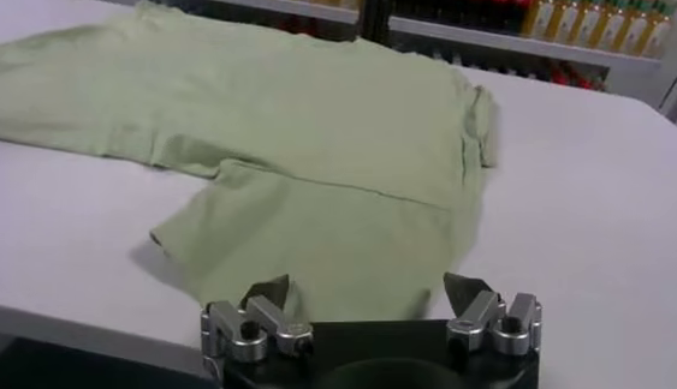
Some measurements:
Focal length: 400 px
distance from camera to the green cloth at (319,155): 358 mm
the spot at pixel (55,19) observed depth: 580 mm
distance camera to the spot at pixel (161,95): 417 mm
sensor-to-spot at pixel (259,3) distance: 1307 mm
